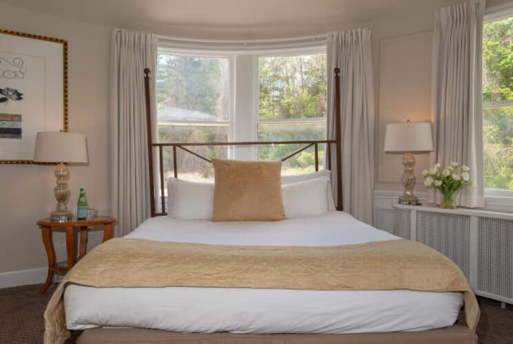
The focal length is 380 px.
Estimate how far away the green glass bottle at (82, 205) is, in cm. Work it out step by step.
Opposite edges: (83, 188), (82, 219)
True size ≈ 25.3 cm
Size in pixels = √((83 - 82)² + (219 - 188)²) = 31 px
Distance from the camera = focal length × true size / size in pixels = 380 × 25.3 / 31 = 310.1 cm
